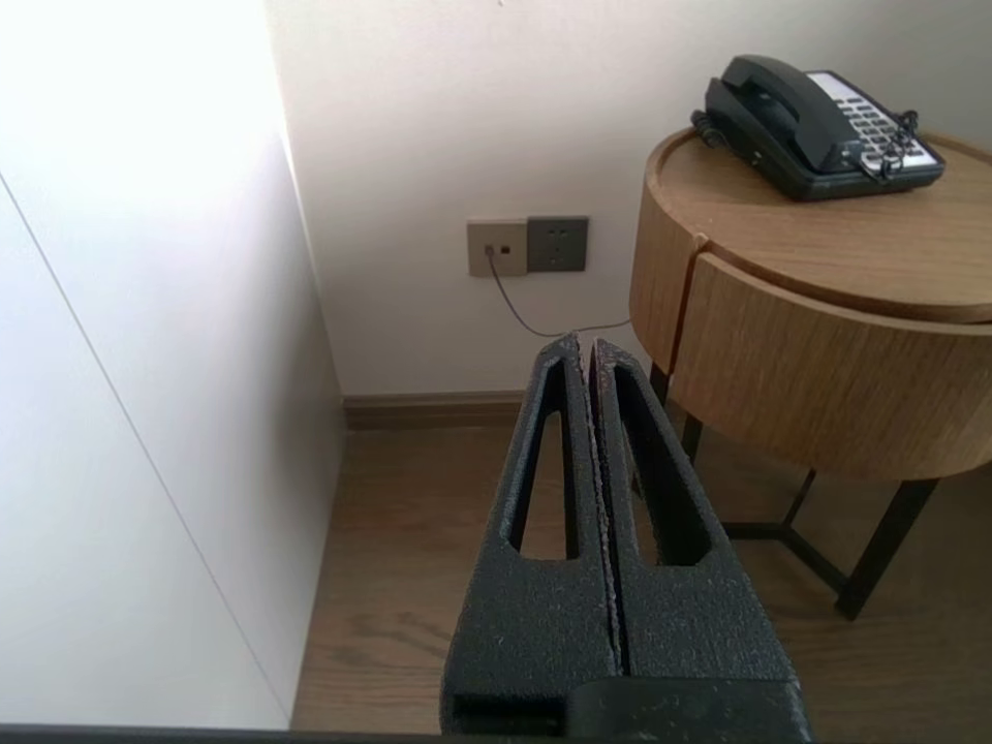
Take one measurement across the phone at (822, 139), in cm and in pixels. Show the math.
Actual size ~ 23.8 cm
Opposite edges: (709, 84), (917, 186)
Size in pixels = sqrt((917 - 709)**2 + (186 - 84)**2) = 232 px
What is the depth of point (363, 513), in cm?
108.1
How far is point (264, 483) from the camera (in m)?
0.76
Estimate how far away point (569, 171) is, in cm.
90.9
